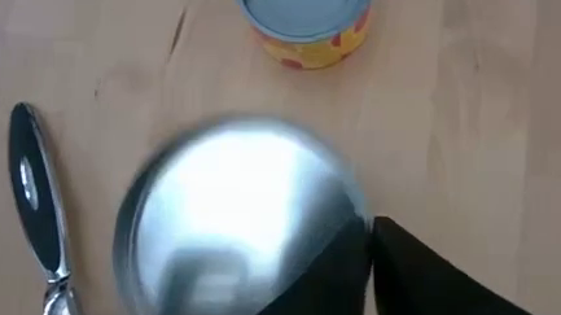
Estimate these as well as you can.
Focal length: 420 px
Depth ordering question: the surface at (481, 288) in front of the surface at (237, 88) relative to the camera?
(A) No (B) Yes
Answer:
B
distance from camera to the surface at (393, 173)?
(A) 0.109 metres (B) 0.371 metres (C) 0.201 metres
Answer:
C
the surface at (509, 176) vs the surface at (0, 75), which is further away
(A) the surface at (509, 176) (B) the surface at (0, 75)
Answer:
B
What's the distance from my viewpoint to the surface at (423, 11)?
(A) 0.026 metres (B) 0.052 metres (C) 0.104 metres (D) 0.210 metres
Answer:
D
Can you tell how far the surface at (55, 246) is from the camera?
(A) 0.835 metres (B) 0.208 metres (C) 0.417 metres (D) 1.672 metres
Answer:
B
